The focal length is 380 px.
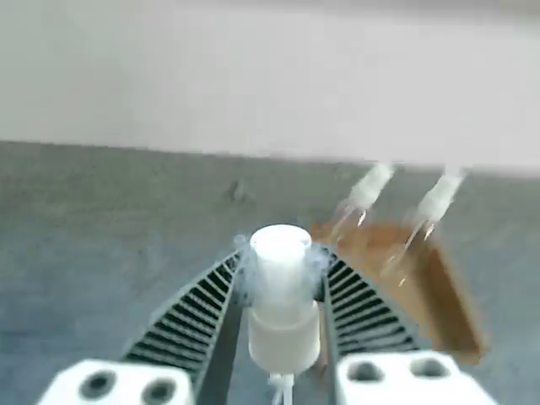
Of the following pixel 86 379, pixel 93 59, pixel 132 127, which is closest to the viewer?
pixel 86 379

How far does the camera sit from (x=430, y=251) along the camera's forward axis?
428 millimetres

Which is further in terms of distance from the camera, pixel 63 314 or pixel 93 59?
pixel 93 59

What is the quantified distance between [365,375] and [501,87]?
533mm

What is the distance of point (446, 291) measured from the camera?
0.40m

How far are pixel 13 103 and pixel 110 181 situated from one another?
0.16 meters

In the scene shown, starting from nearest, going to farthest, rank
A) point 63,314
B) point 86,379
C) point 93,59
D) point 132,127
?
point 86,379 < point 63,314 < point 93,59 < point 132,127

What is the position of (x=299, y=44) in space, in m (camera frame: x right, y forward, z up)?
(0.036, 0.453, 0.186)

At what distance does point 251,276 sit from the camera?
123 mm

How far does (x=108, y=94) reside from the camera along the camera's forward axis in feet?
1.62

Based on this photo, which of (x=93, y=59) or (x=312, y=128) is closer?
(x=93, y=59)

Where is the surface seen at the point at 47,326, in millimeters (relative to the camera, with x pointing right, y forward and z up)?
(-213, 368, -120)

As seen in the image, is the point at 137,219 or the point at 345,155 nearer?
the point at 137,219

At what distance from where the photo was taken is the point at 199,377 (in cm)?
8.1

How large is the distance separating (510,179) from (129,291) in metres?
0.54

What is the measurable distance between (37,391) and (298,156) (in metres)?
0.41

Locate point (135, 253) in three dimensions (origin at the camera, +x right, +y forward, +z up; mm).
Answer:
(-151, 431, -58)

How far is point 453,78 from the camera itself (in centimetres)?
48.6

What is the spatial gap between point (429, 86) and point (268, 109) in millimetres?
208

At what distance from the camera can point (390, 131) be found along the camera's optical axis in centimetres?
53.5

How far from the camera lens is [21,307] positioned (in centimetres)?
37.9

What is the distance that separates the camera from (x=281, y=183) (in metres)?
0.52

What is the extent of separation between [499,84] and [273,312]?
506mm
